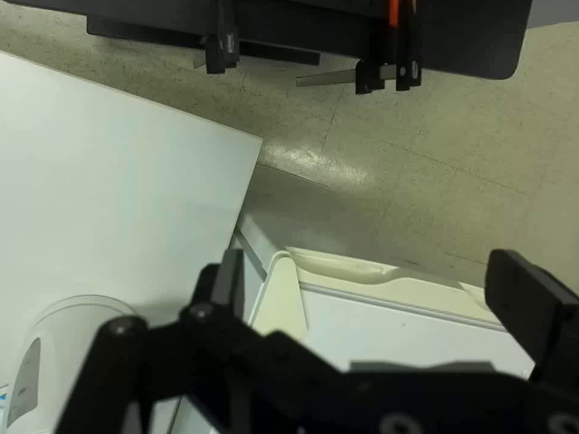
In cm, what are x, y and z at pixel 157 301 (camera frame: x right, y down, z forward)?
(-20.5, 13.1, 68.2)

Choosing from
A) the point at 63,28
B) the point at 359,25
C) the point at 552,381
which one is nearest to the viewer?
the point at 552,381

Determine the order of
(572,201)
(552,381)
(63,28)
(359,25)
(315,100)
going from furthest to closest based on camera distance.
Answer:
(572,201) > (315,100) > (63,28) > (359,25) > (552,381)

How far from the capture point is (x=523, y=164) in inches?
77.25

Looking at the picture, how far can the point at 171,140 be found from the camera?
61.5cm

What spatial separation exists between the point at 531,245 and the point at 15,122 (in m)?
2.17

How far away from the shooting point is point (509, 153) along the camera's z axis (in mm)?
1923

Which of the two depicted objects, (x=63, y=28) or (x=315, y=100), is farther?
(x=315, y=100)

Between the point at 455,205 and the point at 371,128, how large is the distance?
544 millimetres

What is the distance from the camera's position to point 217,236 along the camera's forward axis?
68.1 centimetres

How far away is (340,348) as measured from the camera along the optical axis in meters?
0.66

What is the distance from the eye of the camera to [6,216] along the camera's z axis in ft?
1.91

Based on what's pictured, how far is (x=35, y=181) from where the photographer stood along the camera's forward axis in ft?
1.90

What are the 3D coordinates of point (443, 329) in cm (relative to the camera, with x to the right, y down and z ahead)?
(24.7, 18.1, 71.3)

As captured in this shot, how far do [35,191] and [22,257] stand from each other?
0.10 m

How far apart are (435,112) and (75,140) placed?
1492 mm

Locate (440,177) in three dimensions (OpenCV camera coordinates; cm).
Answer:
(62.8, -16.4, 185.1)

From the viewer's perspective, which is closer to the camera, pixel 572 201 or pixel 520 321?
pixel 520 321

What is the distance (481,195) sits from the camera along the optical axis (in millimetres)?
1943

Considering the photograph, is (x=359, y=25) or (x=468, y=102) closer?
(x=359, y=25)

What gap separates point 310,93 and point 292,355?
1561 mm

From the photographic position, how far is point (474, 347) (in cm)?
74.5

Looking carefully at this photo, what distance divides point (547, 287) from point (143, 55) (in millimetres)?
1446
